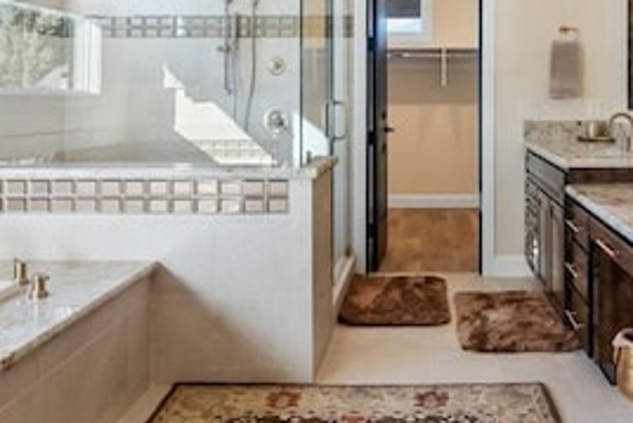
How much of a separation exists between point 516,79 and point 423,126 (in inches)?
111

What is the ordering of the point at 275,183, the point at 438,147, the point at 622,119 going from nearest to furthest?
the point at 275,183 → the point at 622,119 → the point at 438,147

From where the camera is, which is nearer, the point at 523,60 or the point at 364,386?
the point at 364,386

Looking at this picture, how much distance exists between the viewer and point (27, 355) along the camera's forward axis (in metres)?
2.27

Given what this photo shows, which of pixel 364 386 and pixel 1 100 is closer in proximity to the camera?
pixel 364 386

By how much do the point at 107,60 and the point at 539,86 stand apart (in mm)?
2623

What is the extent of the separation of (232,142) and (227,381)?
108cm

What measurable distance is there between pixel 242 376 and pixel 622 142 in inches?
94.9

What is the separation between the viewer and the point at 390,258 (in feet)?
17.0

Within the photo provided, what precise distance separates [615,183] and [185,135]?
7.05 ft

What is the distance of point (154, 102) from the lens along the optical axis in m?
3.96

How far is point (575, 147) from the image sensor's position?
12.5 feet

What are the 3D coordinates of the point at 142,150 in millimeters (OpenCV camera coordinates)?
(-820, -320, 3566)

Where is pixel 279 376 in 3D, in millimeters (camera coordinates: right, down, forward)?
(-128, 673, 3118)

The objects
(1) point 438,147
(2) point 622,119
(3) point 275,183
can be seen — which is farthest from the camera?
(1) point 438,147

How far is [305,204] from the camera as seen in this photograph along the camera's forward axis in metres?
3.00

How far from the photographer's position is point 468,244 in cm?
553

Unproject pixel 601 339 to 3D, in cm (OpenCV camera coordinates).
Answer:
(117, 52, 280)

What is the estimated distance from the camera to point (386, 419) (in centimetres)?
273

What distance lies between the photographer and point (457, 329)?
3.62 metres

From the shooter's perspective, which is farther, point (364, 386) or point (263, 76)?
point (263, 76)

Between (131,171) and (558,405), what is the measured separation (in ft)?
6.56

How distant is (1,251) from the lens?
3.19 metres
